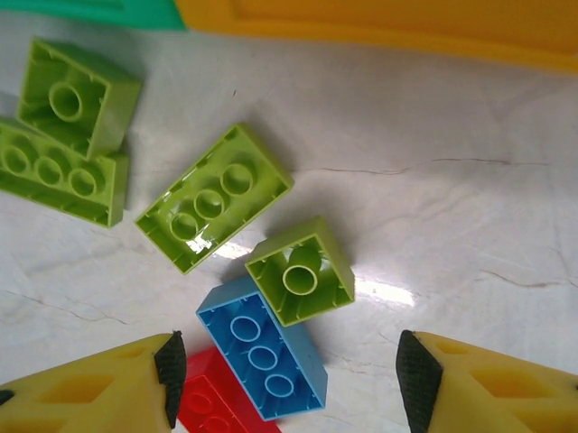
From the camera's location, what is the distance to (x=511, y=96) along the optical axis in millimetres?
120

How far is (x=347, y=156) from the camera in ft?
0.452

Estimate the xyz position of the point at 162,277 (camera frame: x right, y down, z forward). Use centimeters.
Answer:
(-6.0, 2.9, 17.5)

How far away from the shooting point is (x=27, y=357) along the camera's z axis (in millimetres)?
215

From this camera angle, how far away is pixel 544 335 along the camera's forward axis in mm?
149

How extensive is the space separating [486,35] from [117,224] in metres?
0.160

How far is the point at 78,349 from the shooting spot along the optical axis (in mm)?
204

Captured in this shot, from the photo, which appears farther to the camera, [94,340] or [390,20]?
[94,340]

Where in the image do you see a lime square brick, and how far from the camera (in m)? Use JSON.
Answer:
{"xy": [300, 271], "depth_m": 0.142}

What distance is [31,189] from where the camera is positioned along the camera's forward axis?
0.519 ft

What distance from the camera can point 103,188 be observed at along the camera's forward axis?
0.151m

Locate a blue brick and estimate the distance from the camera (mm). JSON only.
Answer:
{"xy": [263, 346], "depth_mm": 149}

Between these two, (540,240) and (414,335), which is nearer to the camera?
(414,335)

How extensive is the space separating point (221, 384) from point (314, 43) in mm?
153

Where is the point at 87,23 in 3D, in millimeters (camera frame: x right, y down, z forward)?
(-78, -76, 138)

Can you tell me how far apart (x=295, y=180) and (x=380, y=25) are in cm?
6.8

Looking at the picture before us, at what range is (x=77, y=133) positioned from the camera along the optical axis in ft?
0.439

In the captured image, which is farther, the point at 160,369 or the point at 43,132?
the point at 43,132

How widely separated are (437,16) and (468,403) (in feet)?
0.275
